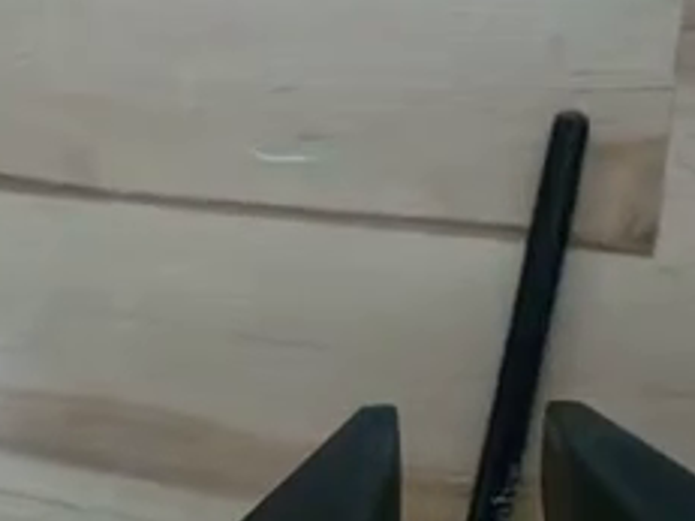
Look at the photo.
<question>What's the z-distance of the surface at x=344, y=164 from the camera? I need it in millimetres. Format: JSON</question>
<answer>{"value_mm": 152}</answer>
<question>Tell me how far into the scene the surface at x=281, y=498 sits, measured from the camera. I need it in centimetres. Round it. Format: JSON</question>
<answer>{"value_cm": 8}</answer>
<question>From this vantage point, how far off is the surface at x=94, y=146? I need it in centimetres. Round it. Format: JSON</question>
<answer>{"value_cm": 17}</answer>
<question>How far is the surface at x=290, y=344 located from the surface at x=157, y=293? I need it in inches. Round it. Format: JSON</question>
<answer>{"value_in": 1}</answer>
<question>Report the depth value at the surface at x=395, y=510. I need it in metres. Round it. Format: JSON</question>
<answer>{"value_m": 0.08}</answer>
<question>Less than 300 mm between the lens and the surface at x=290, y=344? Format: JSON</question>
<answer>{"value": true}</answer>
